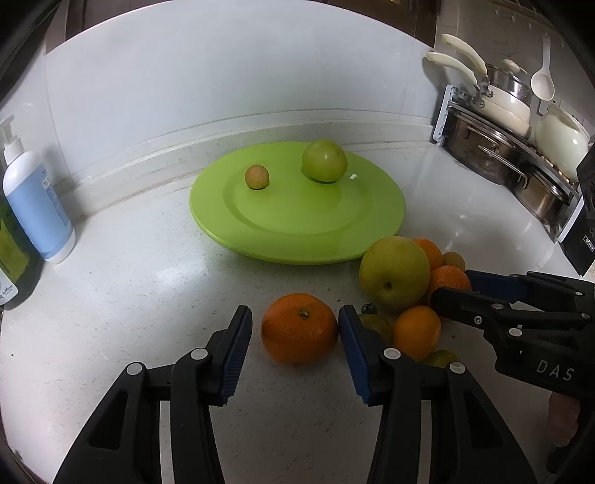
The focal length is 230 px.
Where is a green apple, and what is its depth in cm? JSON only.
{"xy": [323, 158], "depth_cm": 22.3}
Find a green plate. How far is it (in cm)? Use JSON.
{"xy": [298, 220], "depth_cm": 20.1}
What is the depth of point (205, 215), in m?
0.182
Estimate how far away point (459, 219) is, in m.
0.234
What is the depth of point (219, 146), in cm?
26.2
